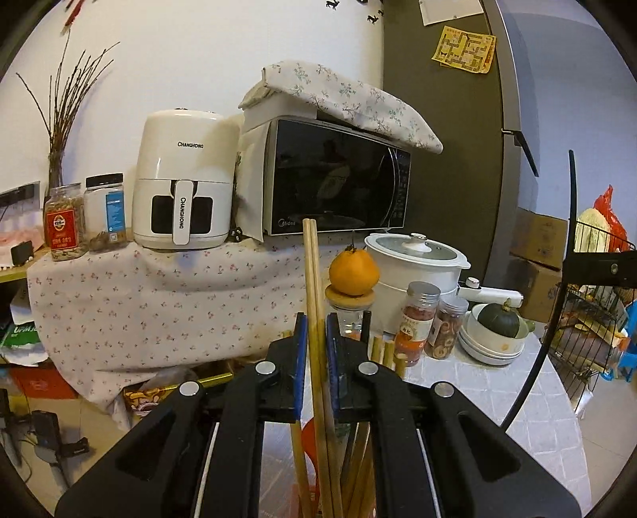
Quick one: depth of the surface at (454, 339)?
40.4 cm.
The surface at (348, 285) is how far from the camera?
36.4 cm.
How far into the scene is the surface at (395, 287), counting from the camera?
44.6 cm.
